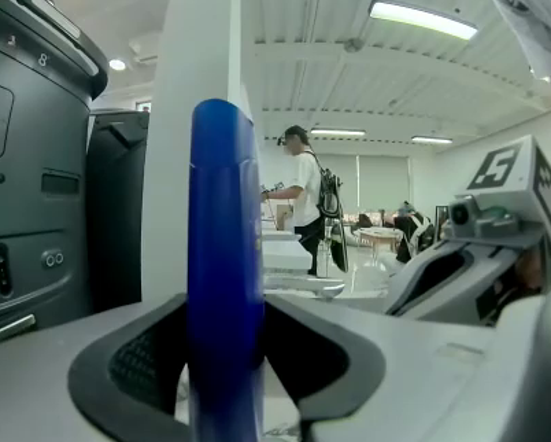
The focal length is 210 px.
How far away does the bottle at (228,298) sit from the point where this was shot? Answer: 8.8 centimetres.
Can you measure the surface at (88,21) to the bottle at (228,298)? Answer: 505.4 centimetres.
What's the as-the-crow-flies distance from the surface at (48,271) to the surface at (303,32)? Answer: 287.0 centimetres.
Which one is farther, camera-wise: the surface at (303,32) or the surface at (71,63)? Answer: The surface at (303,32).
